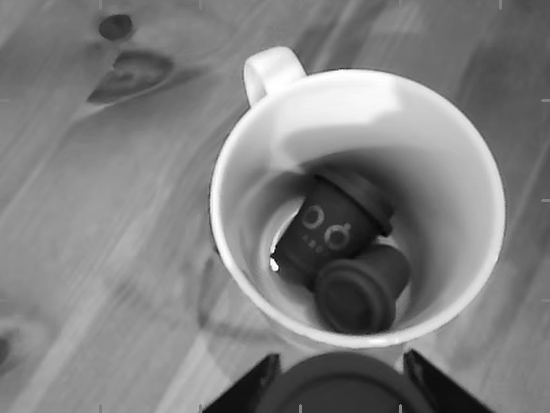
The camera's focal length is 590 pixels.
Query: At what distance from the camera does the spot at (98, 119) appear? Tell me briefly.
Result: About 26.0 cm.
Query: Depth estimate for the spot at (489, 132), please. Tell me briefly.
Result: 25.9 cm or so.
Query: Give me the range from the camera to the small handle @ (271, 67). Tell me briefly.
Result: 19.1 cm.
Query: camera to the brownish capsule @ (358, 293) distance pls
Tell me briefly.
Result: Roughly 18.6 cm from the viewpoint.
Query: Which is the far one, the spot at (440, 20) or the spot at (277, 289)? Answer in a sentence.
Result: The farther one is the spot at (440, 20).
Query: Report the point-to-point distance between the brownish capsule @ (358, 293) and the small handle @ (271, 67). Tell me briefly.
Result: Straight line: 7.7 cm.
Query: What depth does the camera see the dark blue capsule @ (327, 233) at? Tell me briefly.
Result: Around 20.6 cm.
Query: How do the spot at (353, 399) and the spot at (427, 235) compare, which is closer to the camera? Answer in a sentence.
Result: The spot at (353, 399) is nearer the lens.
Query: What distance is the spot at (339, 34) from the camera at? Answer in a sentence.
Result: It's 27.6 cm away.
